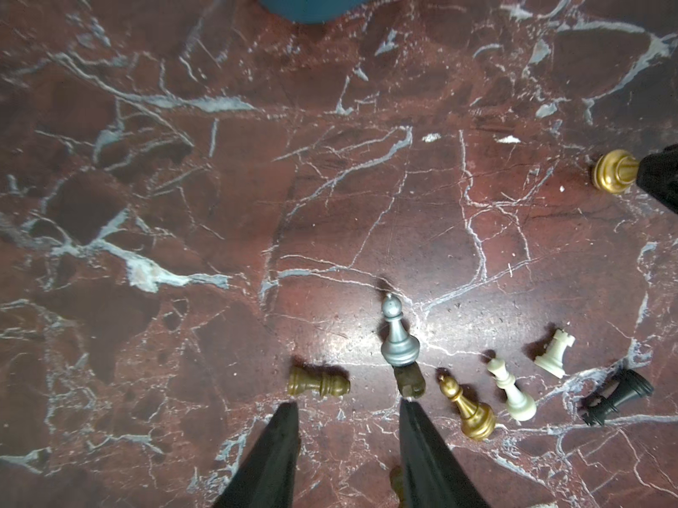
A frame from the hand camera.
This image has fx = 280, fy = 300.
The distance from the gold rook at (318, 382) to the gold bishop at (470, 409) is 4 in.
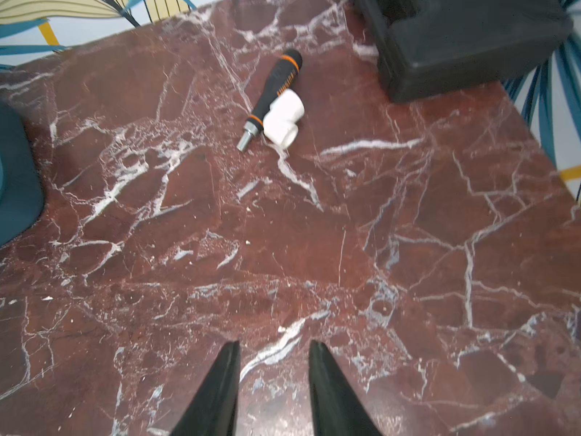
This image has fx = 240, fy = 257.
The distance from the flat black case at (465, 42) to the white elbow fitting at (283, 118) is 8 in.
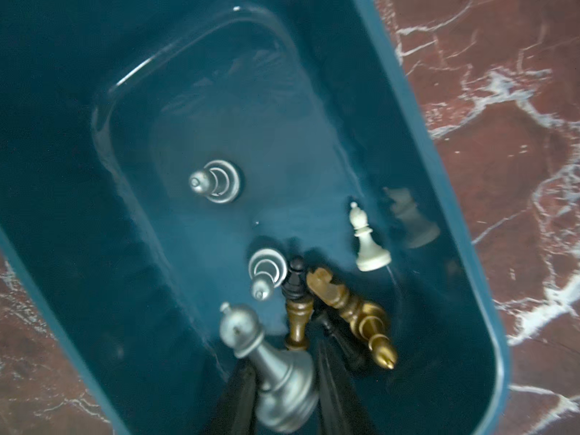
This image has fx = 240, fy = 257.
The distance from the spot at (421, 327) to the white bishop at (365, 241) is 2 in.
